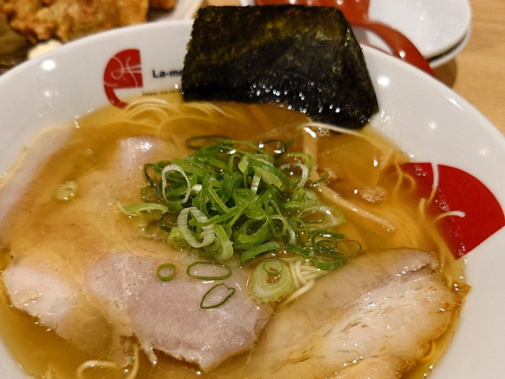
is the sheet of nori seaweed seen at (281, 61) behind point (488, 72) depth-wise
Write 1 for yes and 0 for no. 0
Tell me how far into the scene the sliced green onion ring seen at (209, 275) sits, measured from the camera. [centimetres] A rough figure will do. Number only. 25
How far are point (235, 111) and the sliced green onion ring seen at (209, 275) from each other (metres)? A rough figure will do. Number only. 0.09
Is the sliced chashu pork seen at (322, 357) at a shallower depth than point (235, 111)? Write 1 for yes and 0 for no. 1
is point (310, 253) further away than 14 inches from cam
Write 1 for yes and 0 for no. 0
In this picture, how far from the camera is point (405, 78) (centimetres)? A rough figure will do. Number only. 27
